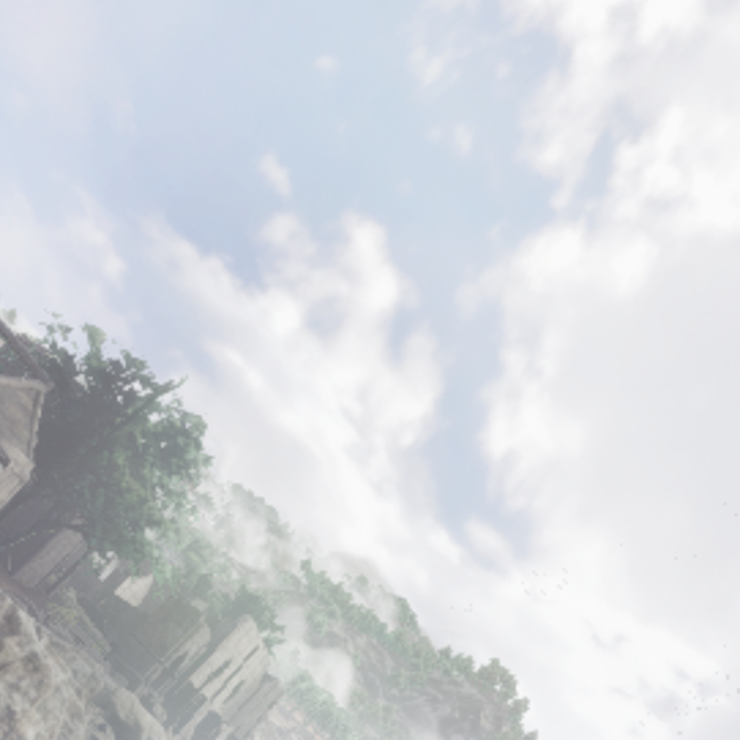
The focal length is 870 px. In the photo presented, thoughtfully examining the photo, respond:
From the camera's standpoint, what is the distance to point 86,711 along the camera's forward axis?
141ft

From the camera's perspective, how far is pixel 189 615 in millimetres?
61710

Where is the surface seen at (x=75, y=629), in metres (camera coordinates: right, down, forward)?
(-17.95, 16.21, 57.79)

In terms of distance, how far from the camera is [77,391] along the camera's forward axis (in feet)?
189

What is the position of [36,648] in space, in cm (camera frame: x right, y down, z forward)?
(-1175, 1006, 3359)

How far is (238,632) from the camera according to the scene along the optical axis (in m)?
73.0

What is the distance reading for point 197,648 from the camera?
66270mm

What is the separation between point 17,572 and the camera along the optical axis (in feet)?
175

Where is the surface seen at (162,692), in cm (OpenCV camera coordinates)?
(-1427, 2301, 6532)

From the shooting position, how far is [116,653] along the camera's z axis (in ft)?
198

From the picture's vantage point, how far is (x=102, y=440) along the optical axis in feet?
152

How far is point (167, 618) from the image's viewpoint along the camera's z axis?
6157cm
